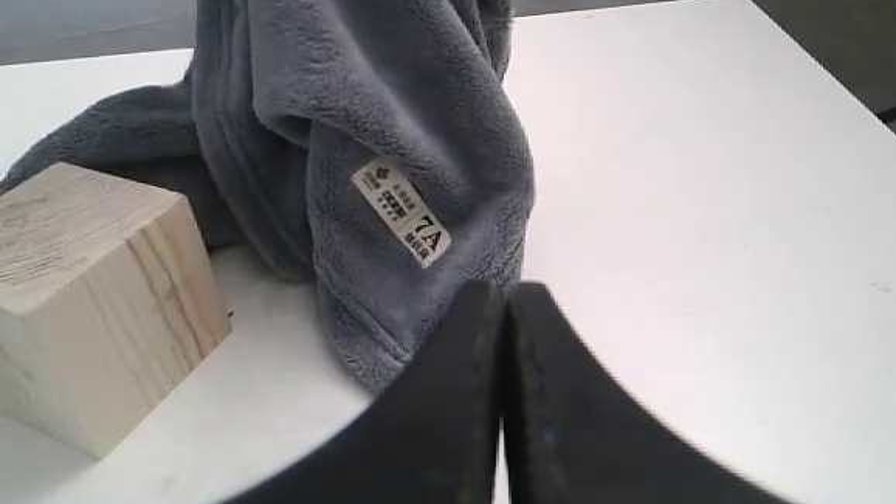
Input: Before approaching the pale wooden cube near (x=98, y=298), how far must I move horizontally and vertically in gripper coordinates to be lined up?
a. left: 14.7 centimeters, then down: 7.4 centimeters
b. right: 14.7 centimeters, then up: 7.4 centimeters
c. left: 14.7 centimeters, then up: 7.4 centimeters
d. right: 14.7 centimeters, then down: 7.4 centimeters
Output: a. left: 14.7 centimeters, then down: 7.4 centimeters
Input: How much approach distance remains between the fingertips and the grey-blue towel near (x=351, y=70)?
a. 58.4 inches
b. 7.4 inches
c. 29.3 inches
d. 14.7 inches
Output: b. 7.4 inches
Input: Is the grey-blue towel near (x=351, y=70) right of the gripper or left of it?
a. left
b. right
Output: a. left
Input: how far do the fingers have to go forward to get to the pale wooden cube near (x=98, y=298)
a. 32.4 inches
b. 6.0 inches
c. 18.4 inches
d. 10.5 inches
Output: b. 6.0 inches
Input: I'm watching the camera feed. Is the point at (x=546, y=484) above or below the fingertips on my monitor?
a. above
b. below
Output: b. below
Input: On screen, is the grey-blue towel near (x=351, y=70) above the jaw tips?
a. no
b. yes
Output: b. yes
